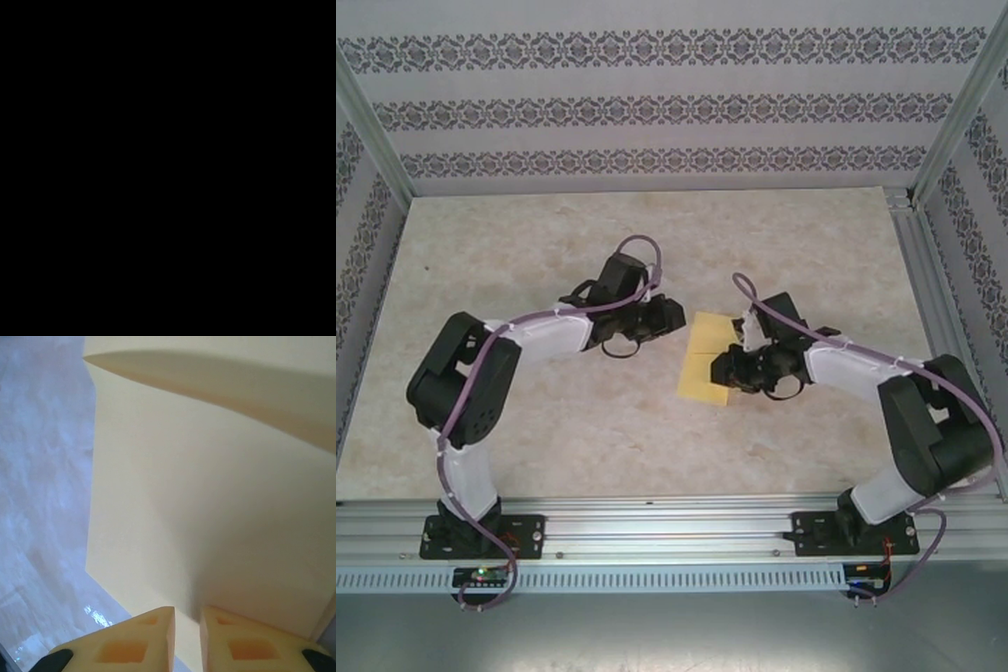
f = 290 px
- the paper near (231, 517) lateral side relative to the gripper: right
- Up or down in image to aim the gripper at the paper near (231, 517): up
